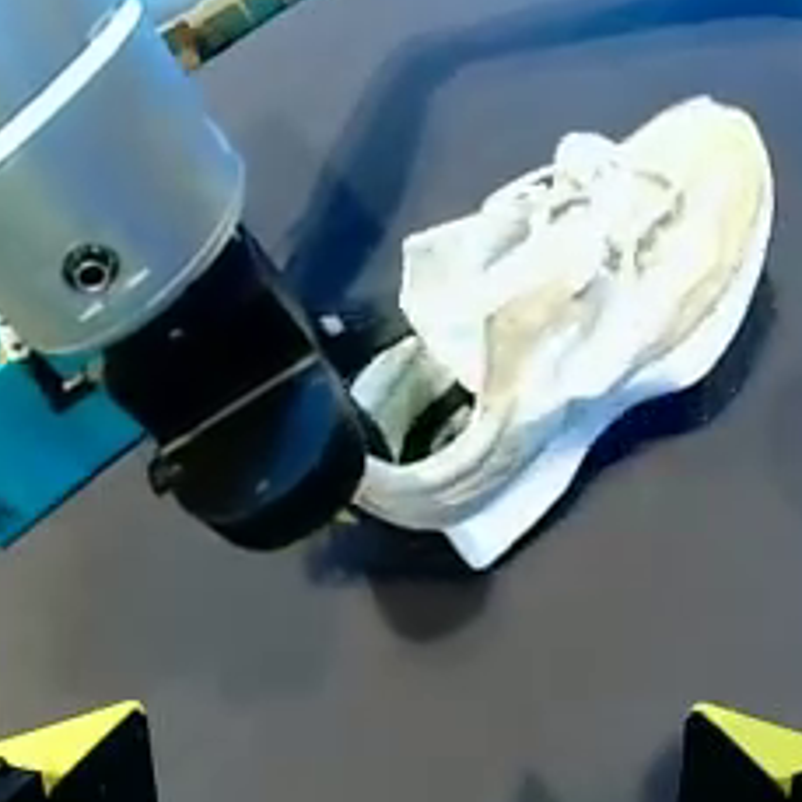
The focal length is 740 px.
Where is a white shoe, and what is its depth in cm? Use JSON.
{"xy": [586, 295], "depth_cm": 32.9}
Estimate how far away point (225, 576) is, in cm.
48.0
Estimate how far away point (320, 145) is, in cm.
70.8
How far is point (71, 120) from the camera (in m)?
0.155
